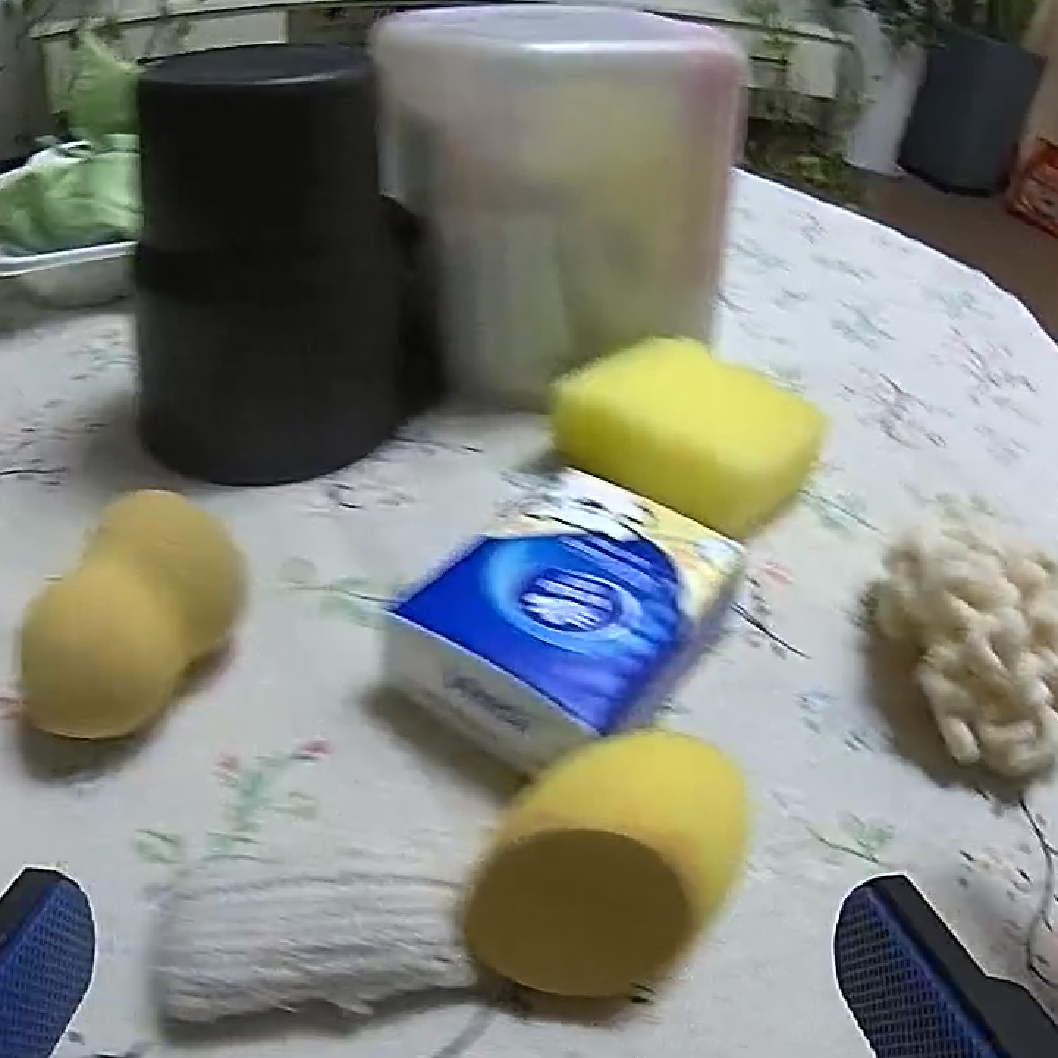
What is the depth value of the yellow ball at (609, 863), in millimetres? Approximately 133 millimetres
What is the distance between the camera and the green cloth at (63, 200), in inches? Approximately 11.8 inches
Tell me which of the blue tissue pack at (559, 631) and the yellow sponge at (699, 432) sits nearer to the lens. The blue tissue pack
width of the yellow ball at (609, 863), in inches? Approximately 1.4 inches
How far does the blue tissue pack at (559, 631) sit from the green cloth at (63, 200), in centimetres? Approximately 26.9 centimetres
